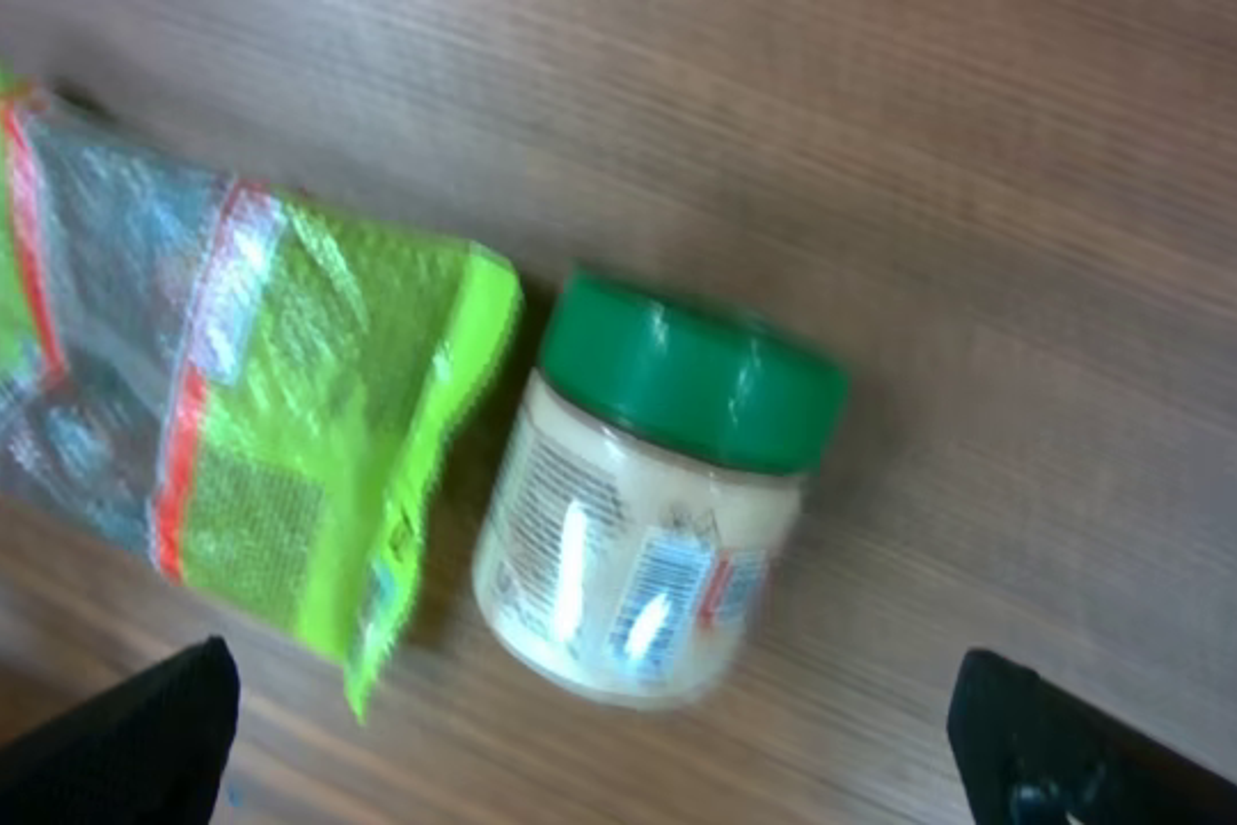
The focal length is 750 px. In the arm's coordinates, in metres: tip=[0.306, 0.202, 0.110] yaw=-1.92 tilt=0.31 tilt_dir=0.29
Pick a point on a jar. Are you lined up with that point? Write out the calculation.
Jar: pixel (683, 404)
Spot straight below the gripper: (645, 539)
Gap right in the image ≈ 0.007 m
Gap up in the image ≈ 0.027 m
Image right, in the arm's axes = (cos(yaw), sin(yaw)) = (cos(-1.92), sin(-1.92)) = (-0.342, -0.940)
Image up, in the arm's axes = (-sin(yaw), cos(yaw)) = (0.940, -0.342)
Move = gap right × image right + gap up × image up = 0.007 × (-0.342, -0.940) + 0.027 × (0.940, -0.342) = (0.023, -0.016) m
New position = tip + move = (0.306, 0.202) + (0.023, -0.016) = (0.329, 0.186) m
Distance to move = √(0.023² + (-0.016)²) = 0.028 m
Lined up (within 0.02 m)? 0.028 ≥ 0.02, so no
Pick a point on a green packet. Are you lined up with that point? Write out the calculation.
Green packet: pixel (216, 397)
Spot straight below the gripper: (645, 539)
Gap right in the image ≈ -0.124 m
Gap up in the image ≈ 0.019 m
Image right, in the arm's axes = (cos(yaw), sin(yaw)) = (cos(-1.92), sin(-1.92)) = (-0.342, -0.940)
Image up, in the arm's axes = (-sin(yaw), cos(yaw)) = (0.940, -0.342)
Move = gap right × image right + gap up × image up = -0.124 × (-0.342, -0.940) + 0.019 × (0.940, -0.342) = (0.060, 0.110) m
New position = tip + move = (0.306, 0.202) + (0.060, 0.110) = (0.366, 0.312) m
Distance to move = √(0.060² + 0.110²) = 0.125 m
Lined up (within 0.02 m)? 0.125 ≥ 0.02, so no
